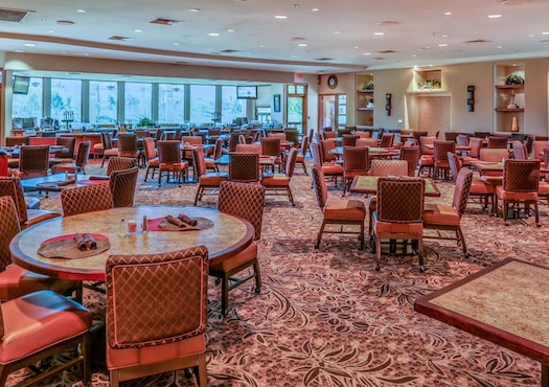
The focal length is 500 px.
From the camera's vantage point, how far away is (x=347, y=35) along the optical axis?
997cm

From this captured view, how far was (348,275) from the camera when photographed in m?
4.71

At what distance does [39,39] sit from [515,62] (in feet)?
40.5

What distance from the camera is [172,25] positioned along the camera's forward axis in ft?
29.7

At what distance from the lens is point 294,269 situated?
4.93m

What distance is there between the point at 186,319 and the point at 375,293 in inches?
88.4

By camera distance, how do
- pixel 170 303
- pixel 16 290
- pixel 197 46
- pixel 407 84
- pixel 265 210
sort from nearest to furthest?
pixel 170 303 < pixel 16 290 < pixel 265 210 < pixel 197 46 < pixel 407 84

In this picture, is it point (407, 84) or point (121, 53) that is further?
point (407, 84)

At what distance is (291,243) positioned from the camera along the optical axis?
5.90 metres

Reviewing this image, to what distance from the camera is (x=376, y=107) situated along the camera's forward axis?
17638mm

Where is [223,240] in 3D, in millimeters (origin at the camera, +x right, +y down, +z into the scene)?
(-312, 284, 3083)

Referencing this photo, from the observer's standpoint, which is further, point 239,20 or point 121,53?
point 121,53

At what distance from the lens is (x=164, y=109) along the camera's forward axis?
21.2 meters

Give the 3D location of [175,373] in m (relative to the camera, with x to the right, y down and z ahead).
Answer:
(-0.57, 1.05, 2.96)

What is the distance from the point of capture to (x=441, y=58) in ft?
46.1

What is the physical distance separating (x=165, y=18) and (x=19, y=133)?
7883 mm

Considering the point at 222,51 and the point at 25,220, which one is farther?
the point at 222,51

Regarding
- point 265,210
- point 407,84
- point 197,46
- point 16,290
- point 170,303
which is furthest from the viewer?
point 407,84

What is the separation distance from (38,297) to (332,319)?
1.98 meters

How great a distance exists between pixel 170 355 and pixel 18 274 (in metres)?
1.42

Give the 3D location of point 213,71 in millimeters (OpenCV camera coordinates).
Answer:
(-2013, -4056, 16546)

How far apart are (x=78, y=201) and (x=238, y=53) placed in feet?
34.4

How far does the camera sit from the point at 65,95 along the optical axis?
62.3ft
